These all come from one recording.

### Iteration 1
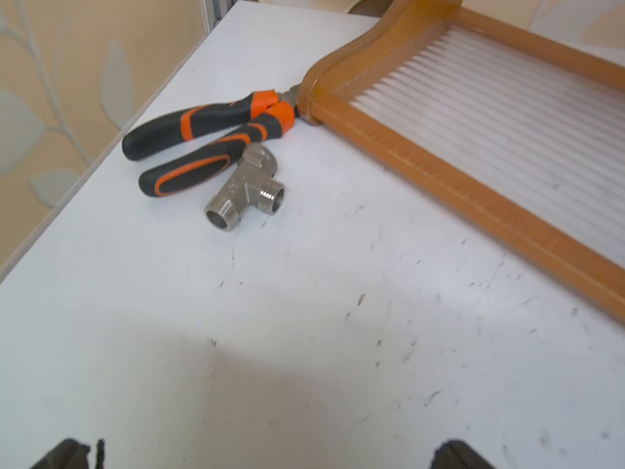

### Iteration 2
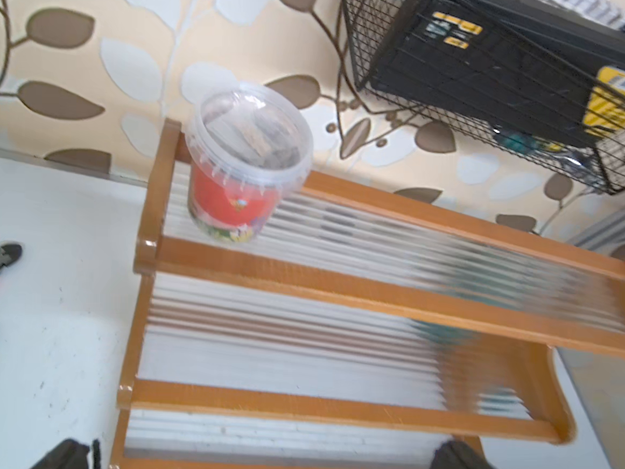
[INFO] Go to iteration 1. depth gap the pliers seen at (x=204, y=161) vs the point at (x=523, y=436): 6.8 cm
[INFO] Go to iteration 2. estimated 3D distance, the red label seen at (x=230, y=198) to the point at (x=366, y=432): 43.8 cm
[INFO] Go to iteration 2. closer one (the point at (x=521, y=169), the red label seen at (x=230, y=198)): the red label seen at (x=230, y=198)
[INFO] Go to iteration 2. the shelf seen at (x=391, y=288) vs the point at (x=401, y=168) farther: the point at (x=401, y=168)
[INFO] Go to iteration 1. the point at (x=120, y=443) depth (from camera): 15.0 cm
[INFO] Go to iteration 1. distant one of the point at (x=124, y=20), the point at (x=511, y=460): the point at (x=124, y=20)
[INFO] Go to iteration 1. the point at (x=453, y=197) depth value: 22.2 cm
